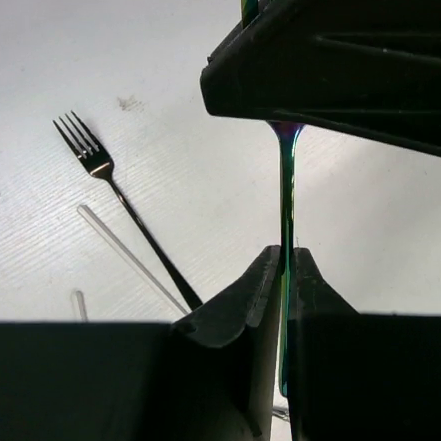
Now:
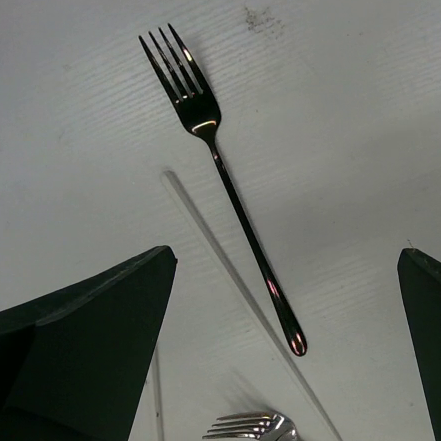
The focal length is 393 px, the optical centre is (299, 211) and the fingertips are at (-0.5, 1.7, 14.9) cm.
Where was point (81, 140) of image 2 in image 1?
[14, 197]
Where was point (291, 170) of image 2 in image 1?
[167, 188]
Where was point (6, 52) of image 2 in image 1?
out of view
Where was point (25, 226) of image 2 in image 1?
out of view
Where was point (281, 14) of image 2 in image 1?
[141, 98]
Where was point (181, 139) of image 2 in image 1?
[88, 183]
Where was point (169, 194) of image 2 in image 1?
[85, 221]
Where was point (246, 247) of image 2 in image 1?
[149, 249]
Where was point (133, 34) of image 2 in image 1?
[46, 122]
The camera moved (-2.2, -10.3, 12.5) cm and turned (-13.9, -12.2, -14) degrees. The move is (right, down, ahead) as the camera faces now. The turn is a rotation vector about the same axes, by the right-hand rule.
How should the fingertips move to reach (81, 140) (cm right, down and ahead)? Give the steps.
Match in image 1: (14, 197)
Lens distortion: small
Without the rotation = (14, 197) rotated by (13.9, 12.2, 14) degrees = (136, 51)
Shift in y = 51 - 140 = -89 px
Pixels from centre = 51 - 211 = -160 px
Depth = (focal length * move down - pixels from centre * move ahead) / shift = (393 * (-10.3) - (-160) * 12.5) / (-89) = (-4047.9 - (-2000)) / (-89) = -2047.9 / (-89) = 23.0 cm
Right of the camera = (x - centre x) * depth / focal length = (81 - 299) * 23.0 / 393 = -12.8 cm
Down from the camera = (y - centre y) * depth / focal length = (140 - 211) * 23.0 / 393 = -4.2 cm
Offset = (right, down, depth) - fingertips = (-12.8, -4.2, 23.0) - (-0.5, 1.7, 14.9) = (-12.3, -5.9, 8.1) cm
Between the fingers? no
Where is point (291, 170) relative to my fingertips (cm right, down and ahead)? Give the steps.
Match in image 1: (167, 188)
Lens distortion: small
Without the rotation = (167, 188) rotated by (13.9, 12.2, 14) degrees = (271, 71)
Shift in y = 71 - 170 = -99 px
Pixels from centre = 71 - 211 = -140 px
Depth = (focal length * move down - pixels from centre * move ahead) / shift = (393 * (-10.3) - (-140) * 12.5) / (-99) = (-4047.9 - (-1750)) / (-99) = -2297.9 / (-99) = 23.2 cm
Right of the camera = (x - centre x) * depth / focal length = (291 - 299) * 23.2 / 393 = -0.5 cm
Down from the camera = (y - centre y) * depth / focal length = (170 - 211) * 23.2 / 393 = -2.4 cm
Offset = (right, down, depth) - fingertips = (-0.5, -2.4, 23.2) - (-0.5, 1.7, 14.9) = (0.0, -4.1, 8.3) cm
Between the fingers? no
